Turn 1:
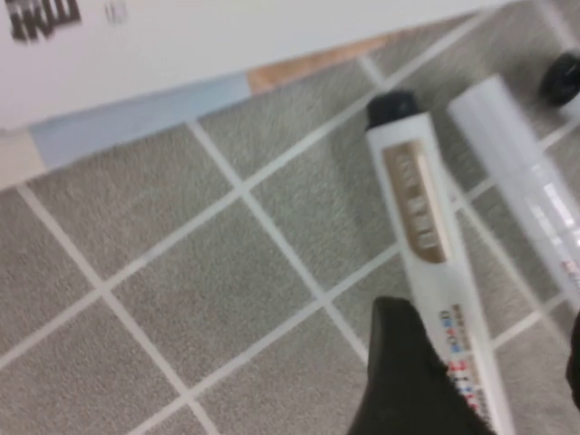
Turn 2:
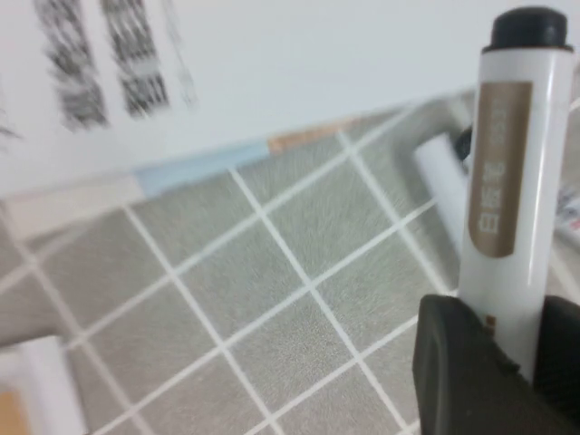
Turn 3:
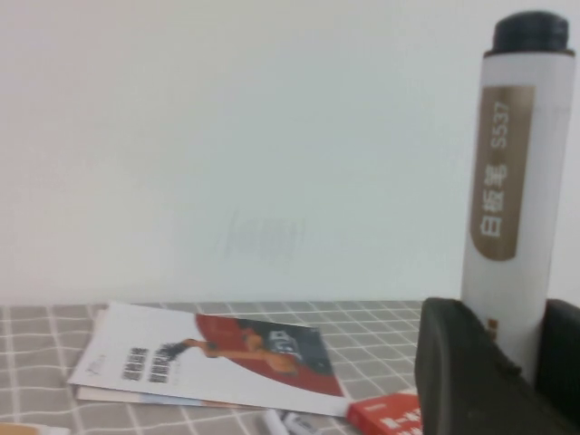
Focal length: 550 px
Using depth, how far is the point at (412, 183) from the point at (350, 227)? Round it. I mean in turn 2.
About 3 centimetres
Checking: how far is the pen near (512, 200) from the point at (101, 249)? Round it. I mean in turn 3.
About 66 centimetres
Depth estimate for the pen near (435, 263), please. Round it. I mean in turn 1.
About 14 centimetres
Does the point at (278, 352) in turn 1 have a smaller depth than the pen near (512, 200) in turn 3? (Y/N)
N
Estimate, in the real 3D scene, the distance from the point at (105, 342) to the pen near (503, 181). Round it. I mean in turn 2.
About 20 centimetres
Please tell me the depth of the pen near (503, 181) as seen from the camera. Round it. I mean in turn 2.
About 9 centimetres
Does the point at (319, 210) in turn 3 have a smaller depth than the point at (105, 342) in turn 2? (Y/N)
N
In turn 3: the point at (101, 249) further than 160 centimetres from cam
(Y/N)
N
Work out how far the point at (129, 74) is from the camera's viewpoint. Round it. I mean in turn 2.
About 24 centimetres
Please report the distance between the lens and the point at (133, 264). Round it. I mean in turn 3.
About 73 centimetres
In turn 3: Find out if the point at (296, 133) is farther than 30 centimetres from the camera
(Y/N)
Y
